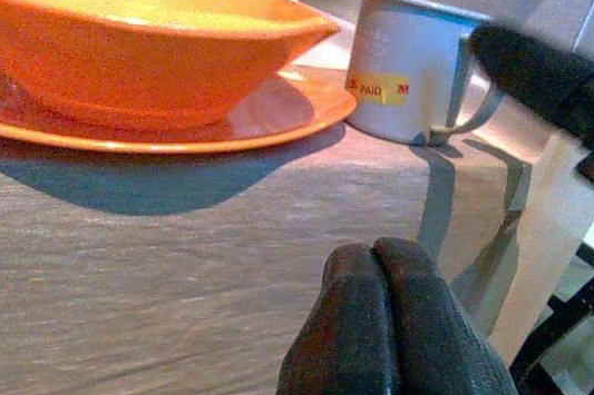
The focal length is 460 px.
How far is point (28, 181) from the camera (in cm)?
16.2
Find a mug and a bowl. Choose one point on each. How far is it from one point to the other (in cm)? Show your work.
Mug: at (410, 59), depth ≈ 25.2 cm
Bowl: at (110, 42), depth ≈ 13.8 cm
Offset across the image ≈ 11.5 cm
Depth offset = 25.2 - 13.8 = 11.4 cm
Distance = √(offset across the image² + depth offset²) = √(11.5² + 11.4²) = 16.2 cm
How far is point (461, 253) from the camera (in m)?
0.302
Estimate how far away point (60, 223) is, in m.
0.174
